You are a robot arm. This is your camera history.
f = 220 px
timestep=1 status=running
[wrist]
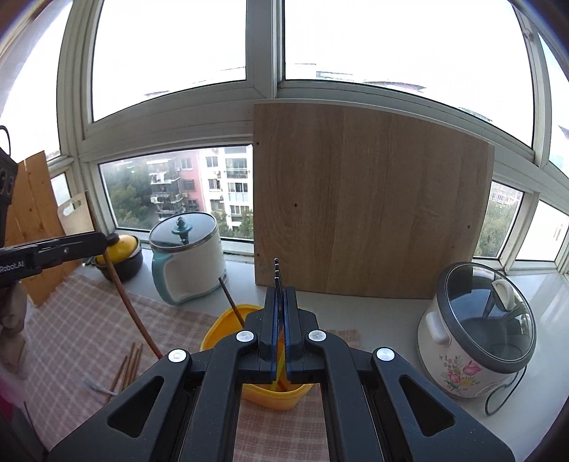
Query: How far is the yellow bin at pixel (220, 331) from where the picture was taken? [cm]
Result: 27.2 centimetres.
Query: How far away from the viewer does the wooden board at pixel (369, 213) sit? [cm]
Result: 41.1 centimetres.
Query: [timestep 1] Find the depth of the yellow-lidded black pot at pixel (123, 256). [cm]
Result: 48.3 centimetres.
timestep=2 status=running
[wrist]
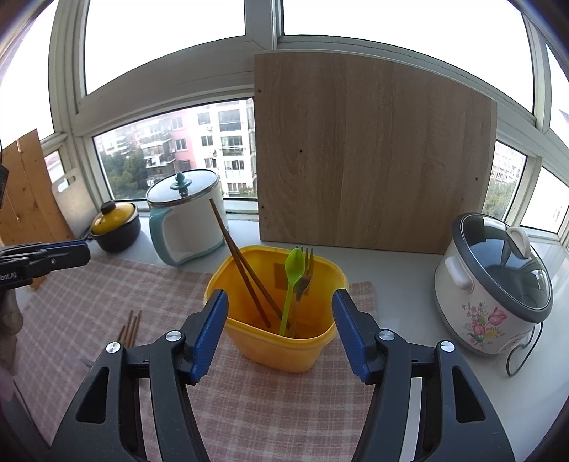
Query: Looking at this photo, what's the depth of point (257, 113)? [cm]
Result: 37.1 centimetres.
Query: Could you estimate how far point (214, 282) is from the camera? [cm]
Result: 23.7 centimetres.
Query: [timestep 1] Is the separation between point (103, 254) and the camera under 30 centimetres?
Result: Yes.
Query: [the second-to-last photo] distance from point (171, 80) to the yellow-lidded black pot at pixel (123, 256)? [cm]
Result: 48.4 centimetres.
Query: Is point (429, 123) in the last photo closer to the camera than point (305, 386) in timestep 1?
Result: No.
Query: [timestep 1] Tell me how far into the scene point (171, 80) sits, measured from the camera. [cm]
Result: 40.4 centimetres.
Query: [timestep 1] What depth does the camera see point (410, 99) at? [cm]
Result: 36.0 centimetres.
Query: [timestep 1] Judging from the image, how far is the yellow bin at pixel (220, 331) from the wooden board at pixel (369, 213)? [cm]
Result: 34.3 centimetres.
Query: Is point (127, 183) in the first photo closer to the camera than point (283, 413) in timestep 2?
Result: No.
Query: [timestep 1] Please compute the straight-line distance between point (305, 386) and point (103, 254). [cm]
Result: 23.4 centimetres.
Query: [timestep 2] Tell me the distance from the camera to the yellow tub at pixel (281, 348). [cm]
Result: 19.2 centimetres.
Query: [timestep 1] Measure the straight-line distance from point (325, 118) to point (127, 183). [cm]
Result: 67.8 centimetres.
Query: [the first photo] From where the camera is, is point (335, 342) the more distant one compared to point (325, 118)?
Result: No.
